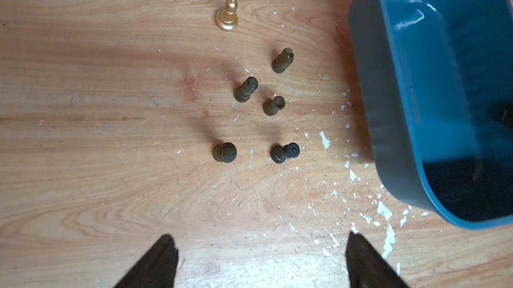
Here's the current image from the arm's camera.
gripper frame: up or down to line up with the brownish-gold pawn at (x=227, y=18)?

Up.

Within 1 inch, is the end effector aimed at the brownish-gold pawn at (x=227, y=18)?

no

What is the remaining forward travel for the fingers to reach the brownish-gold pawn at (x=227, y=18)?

Approx. 212 millimetres.

